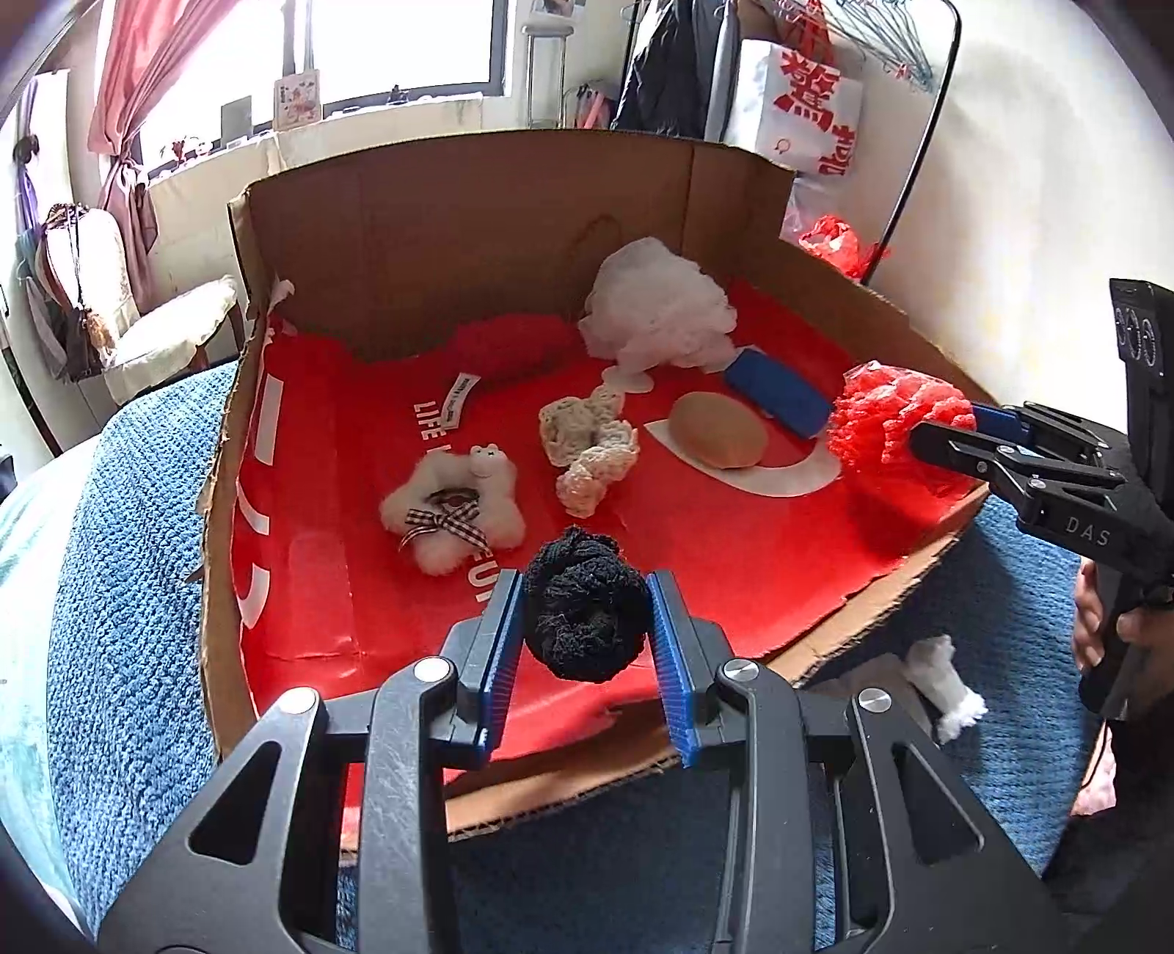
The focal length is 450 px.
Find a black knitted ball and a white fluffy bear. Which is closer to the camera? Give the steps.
Black knitted ball: at (588, 607), depth: about 10.8 cm
White fluffy bear: at (483, 472), depth: about 18.7 cm
Comparison: 10.8 < 18.7
Closer: black knitted ball
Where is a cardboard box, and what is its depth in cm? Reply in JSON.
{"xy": [401, 243], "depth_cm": 22.2}
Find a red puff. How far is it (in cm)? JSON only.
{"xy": [882, 402], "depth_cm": 17.3}
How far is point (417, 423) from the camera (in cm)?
23.0
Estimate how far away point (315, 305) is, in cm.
22.1
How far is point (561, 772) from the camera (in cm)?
10.0
